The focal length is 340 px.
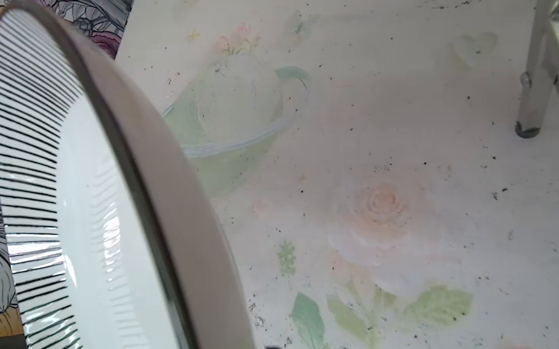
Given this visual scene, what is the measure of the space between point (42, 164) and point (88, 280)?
0.064m

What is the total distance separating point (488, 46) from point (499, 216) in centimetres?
14.6

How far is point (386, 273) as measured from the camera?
31.7 cm

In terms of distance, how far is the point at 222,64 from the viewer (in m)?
0.487

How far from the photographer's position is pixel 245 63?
465 millimetres

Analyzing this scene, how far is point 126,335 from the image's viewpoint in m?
0.171

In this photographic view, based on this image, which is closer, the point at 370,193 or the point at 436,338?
the point at 436,338

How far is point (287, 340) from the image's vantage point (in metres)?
0.343

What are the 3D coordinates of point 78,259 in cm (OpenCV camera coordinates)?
(-11.2, 4.5, 18.0)

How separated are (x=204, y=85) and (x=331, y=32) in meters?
0.194

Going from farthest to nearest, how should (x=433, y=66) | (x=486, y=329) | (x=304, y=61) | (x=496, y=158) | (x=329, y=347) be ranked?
1. (x=304, y=61)
2. (x=433, y=66)
3. (x=329, y=347)
4. (x=496, y=158)
5. (x=486, y=329)

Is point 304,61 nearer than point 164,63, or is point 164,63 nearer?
point 304,61

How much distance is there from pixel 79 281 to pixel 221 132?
11.55 inches

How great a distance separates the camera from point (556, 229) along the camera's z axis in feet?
0.897

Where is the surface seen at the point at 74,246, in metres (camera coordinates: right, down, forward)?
(-0.114, 0.037, 0.179)

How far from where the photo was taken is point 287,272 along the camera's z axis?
1.181ft

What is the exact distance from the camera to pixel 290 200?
15.00 inches

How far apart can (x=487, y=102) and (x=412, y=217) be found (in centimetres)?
11.4

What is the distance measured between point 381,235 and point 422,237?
34 millimetres

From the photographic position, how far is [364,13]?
39.7 centimetres

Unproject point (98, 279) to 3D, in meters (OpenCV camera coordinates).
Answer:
(-0.099, 0.054, 0.177)

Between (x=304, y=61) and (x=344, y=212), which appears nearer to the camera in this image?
(x=344, y=212)

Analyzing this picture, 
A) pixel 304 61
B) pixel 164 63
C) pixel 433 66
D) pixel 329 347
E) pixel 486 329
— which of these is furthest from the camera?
pixel 164 63
